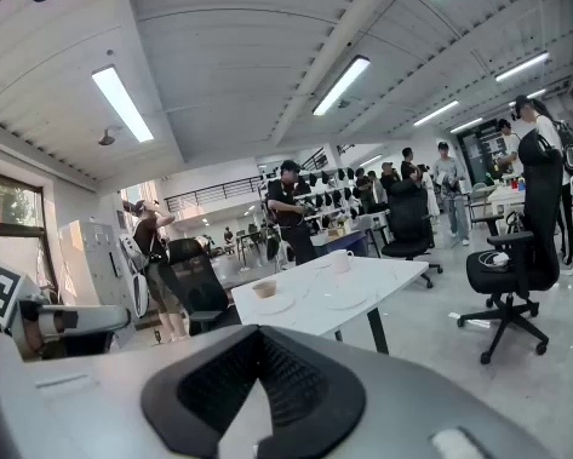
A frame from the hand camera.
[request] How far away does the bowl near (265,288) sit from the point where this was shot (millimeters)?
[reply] Somewhere near 754 mm.
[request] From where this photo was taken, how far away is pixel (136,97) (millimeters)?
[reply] Maybe 1393 mm.
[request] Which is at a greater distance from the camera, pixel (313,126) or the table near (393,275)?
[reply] Farther: pixel (313,126)
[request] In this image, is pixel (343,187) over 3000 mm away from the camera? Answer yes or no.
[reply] Yes
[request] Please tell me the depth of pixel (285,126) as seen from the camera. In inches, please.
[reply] Roughly 125.2 in from the viewpoint.
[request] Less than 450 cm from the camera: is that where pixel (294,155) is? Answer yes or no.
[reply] No
